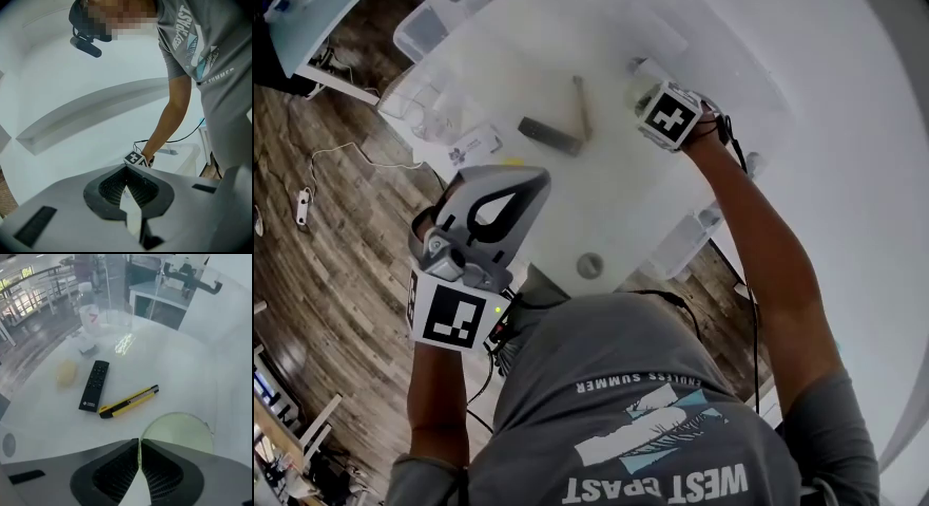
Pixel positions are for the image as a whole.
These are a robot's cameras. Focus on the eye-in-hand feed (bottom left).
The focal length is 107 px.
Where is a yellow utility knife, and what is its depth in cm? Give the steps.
Position in the image: (128, 401)
Edge pixels: (99, 415), (158, 390)
Size in pixels = √((158 − 99)² + (415 − 390)²) = 64 px
Real size ≈ 16.1 cm
Distance from the camera = focal length × real size ÷ size in pixels = 107 × 16.1 ÷ 64 = 26.9 cm
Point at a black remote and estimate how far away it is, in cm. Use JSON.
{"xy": [94, 385], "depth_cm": 26.1}
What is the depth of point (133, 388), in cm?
29.4
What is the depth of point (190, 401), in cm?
29.8
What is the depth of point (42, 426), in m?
0.21
